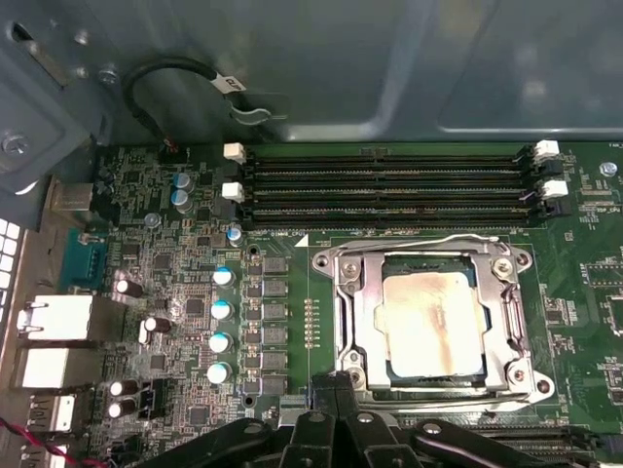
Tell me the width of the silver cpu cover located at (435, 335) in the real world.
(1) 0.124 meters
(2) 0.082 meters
2
